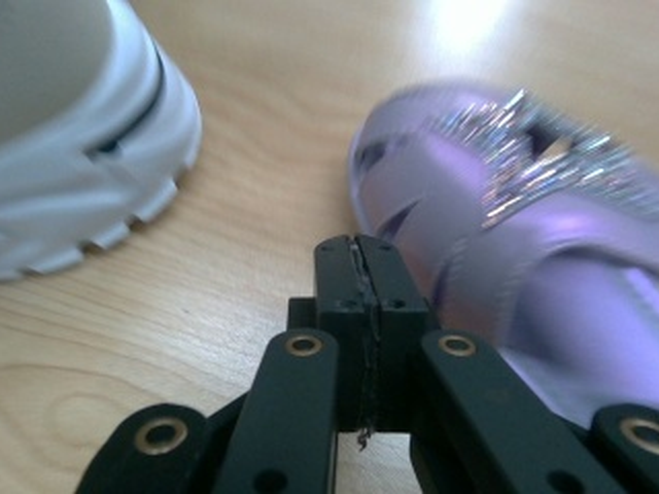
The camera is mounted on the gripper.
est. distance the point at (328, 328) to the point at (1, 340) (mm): 94
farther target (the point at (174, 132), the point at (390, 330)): point at (174, 132)
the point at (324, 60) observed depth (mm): 185
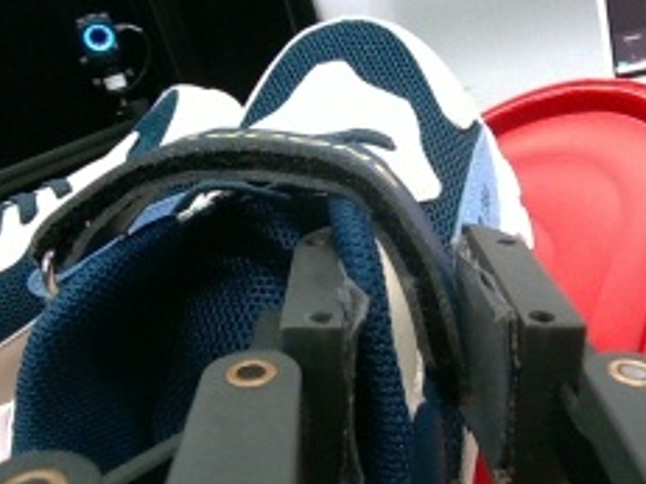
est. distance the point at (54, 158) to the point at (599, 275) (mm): 1166
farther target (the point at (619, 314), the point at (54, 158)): point at (54, 158)
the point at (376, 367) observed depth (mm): 88
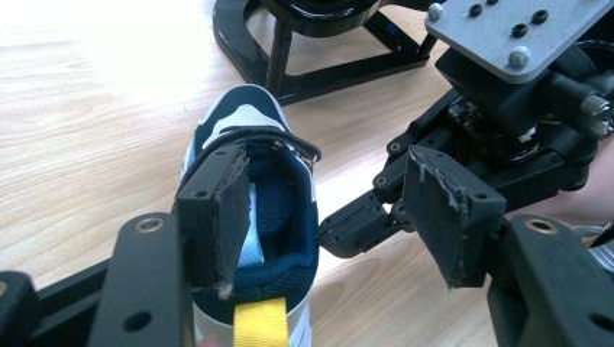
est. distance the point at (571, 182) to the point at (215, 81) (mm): 303
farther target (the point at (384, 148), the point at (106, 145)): point at (384, 148)
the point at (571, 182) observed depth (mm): 139
